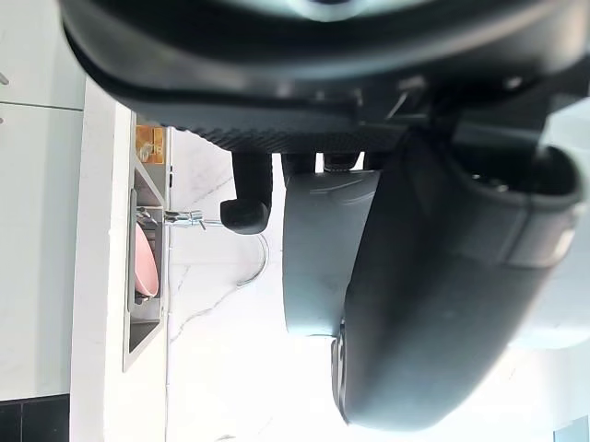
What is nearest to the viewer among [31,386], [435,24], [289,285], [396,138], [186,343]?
[435,24]

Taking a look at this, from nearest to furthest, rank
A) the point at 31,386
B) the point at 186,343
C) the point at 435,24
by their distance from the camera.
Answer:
1. the point at 435,24
2. the point at 31,386
3. the point at 186,343

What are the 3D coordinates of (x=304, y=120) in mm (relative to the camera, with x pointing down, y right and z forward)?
(-23, -1, 56)

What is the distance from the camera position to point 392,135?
0.205 feet

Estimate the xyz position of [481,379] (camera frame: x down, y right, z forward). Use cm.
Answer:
(3.3, 4.0, 6.3)

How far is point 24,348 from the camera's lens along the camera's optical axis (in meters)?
0.360

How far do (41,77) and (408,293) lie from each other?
0.599m

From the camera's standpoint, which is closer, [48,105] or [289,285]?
[289,285]

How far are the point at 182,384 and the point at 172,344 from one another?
130 mm

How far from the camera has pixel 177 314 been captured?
2.935 feet

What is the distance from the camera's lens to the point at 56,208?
39.0cm

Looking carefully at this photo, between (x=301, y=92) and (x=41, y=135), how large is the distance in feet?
1.746

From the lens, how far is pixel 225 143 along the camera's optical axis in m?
0.079

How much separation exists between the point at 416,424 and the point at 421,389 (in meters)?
0.018

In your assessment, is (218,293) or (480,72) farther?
(218,293)

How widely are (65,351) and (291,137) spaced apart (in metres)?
0.485

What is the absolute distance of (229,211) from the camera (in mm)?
124

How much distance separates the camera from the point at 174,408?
866 mm

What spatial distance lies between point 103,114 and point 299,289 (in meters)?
0.463

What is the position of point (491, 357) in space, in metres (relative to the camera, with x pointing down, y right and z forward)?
(0.026, 0.039, 0.058)

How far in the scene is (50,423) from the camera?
1.156ft

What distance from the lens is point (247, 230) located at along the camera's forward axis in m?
0.126
